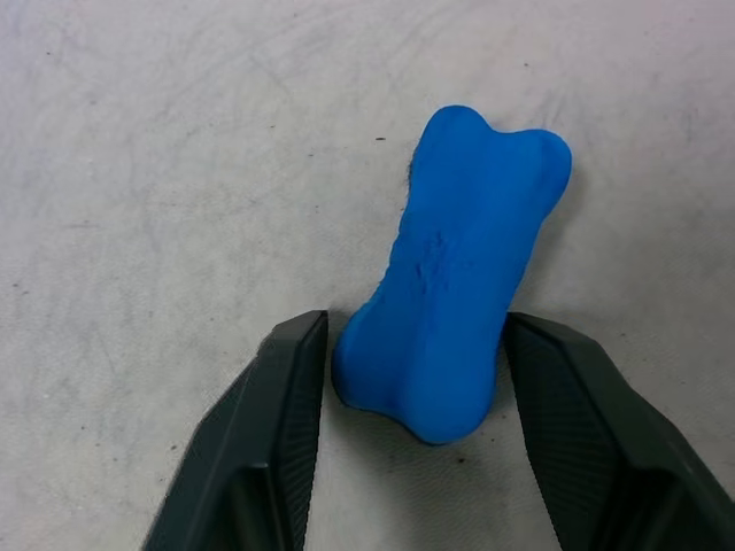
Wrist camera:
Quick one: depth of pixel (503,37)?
Approximately 129mm.

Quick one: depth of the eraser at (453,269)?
Approximately 92mm.

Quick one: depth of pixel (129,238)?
Approximately 120mm.

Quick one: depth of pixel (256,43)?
Approximately 136mm.

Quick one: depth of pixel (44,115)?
Approximately 137mm.

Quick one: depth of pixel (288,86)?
Approximately 131mm.

